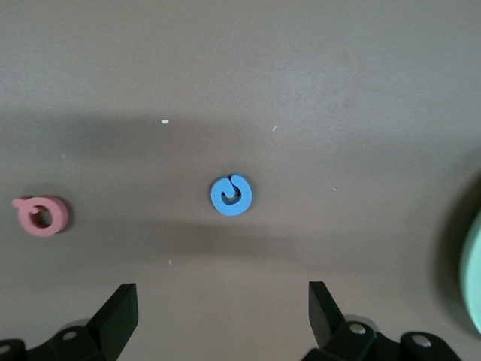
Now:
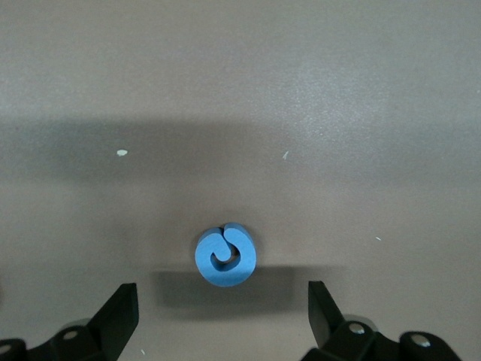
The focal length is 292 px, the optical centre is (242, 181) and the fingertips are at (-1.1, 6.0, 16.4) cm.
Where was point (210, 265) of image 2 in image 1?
[220, 200]
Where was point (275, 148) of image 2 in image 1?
[267, 123]
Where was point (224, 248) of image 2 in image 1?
[230, 189]
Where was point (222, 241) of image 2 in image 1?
[229, 184]
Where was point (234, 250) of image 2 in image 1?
[237, 191]
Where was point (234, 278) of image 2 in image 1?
[236, 210]
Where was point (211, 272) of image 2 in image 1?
[221, 205]
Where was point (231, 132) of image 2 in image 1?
[238, 111]
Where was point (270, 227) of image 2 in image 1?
[262, 178]
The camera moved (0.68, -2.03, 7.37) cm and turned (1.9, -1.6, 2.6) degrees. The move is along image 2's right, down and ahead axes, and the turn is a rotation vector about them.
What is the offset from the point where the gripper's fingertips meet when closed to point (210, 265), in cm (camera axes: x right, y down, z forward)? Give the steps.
In image 1: (220, 200)
Lens distortion: small
Corrected for the turn = (220, 200) rotated by (-1.9, 1.6, -2.6) degrees = (229, 211)
Shift in y = 211 − 265 = -54 px
Pixels from centre = 211 − 181 = 30 px
Depth = (focal length × move down − pixels from centre × move ahead) ÷ shift = (292 × (-2.03) − 30 × 7.37) ÷ (-54) = (-592.76 − 221.1) ÷ (-54) = -813.86 ÷ (-54) = 15.1 cm
Right of the camera = (x − centre x) × depth ÷ focal length = (210 − 242) × 15.1 ÷ 292 = -1.7 cm
Down from the camera = (y − centre y) × depth ÷ focal length = (265 − 181) × 15.1 ÷ 292 = 4.3 cm
From the fingertips = (right, down, depth) − fingertips = (-1.7, 4.3, 15.1) − (-1.1, 6.0, 16.4) = (-0.6, -1.7, -1.3) cm
Would the fingertips close on that exact spot? maybe
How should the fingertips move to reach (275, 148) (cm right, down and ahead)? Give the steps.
In image 1: (267, 123)
Lens distortion: small
Corrected for the turn = (267, 123) rotated by (-1.9, 1.6, -2.6) degrees = (273, 132)
Shift in y = 132 − 148 = -16 px
Pixels from centre = 132 − 181 = -49 px
Depth = (focal length × move down − pixels from centre × move ahead) ÷ shift = (292 × (-2.03) − (-49) × 7.37) ÷ (-16) = (-592.76 − (-361.13)) ÷ (-16) = -231.63 ÷ (-16) = 14.5 cm
Right of the camera = (x − centre x) × depth ÷ focal length = (275 − 242) × 14.5 ÷ 292 = 1.6 cm
Down from the camera = (y − centre y) × depth ÷ focal length = (148 − 181) × 14.5 ÷ 292 = -1.6 cm
From the fingertips = (right, down, depth) − fingertips = (1.6, -1.6, 14.5) − (-1.1, 6.0, 16.4) = (2.7, -7.6, -1.9) cm
Would the fingertips close on that exact spot? no
